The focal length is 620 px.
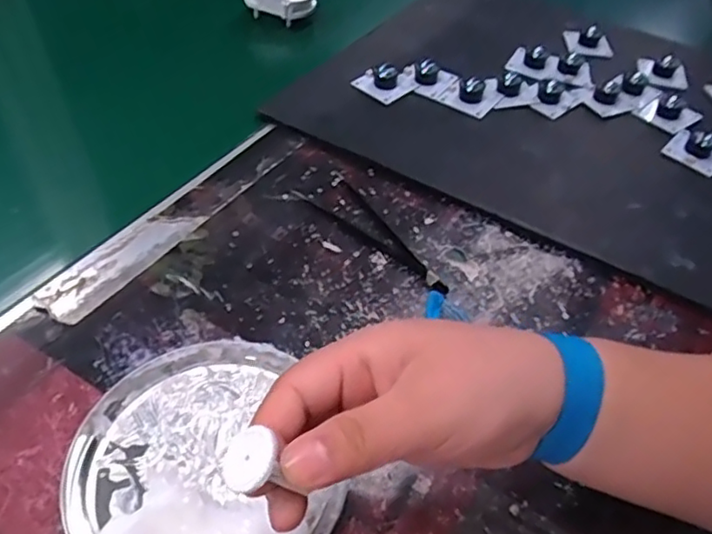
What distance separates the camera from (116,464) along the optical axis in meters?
0.304

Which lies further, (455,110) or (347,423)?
(455,110)

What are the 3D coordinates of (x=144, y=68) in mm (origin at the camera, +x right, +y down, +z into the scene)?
(-288, -271, 854)

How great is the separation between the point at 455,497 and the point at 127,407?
0.172 m

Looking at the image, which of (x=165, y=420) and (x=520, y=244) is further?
(x=520, y=244)

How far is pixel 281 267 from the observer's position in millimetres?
395

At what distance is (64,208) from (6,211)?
0.243ft

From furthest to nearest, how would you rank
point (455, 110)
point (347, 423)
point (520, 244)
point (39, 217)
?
point (39, 217) → point (455, 110) → point (520, 244) → point (347, 423)

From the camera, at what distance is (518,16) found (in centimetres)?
67.5

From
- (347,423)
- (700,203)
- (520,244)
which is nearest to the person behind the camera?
(347,423)

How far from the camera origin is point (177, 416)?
0.323 m

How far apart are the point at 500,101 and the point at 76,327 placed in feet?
1.221

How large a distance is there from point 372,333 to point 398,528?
11.6 centimetres

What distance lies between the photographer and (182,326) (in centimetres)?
36.1

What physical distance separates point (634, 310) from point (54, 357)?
340mm

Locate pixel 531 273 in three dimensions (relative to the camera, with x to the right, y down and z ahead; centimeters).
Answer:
(11.4, 0.4, 40.0)

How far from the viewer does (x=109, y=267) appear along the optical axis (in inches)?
15.33

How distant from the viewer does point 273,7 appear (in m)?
0.600

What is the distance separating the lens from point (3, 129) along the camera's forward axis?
0.829 metres

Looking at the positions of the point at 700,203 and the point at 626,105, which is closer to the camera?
the point at 700,203

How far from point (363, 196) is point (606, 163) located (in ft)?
0.651

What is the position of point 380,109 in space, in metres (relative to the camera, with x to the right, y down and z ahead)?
(0.021, -0.133, 0.520)

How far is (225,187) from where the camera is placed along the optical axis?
17.57 inches
